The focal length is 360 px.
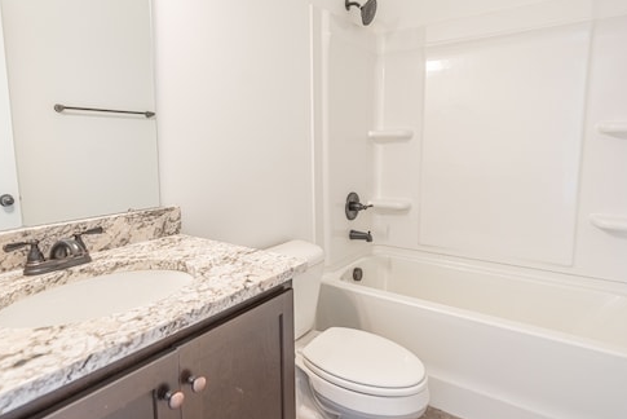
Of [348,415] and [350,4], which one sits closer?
[348,415]

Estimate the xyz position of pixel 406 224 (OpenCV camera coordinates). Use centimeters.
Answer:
(60, 9, 237)

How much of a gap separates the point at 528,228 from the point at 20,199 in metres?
2.21

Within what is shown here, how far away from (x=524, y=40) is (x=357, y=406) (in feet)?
6.30

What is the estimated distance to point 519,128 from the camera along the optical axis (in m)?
1.96

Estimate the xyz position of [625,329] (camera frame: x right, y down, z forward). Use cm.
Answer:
(140, 53, 173)

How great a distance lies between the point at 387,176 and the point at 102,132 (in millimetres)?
1754

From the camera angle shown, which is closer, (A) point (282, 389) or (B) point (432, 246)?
(A) point (282, 389)

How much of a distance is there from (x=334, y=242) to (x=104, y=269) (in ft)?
4.23

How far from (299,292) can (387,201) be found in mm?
1106

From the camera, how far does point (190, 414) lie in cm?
68

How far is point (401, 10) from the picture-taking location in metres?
2.19

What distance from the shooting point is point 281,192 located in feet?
5.44

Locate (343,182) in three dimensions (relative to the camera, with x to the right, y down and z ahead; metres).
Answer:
(0.17, -0.16, 2.07)

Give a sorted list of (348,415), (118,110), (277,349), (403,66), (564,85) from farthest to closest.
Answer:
(403,66)
(564,85)
(348,415)
(118,110)
(277,349)

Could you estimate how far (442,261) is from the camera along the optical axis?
2.26m

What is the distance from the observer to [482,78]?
2.01 metres

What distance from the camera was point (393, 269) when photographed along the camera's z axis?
239 centimetres

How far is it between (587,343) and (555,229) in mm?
704

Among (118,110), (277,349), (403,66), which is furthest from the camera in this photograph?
(403,66)

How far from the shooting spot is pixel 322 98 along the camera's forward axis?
1808mm

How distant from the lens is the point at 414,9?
2.15 metres
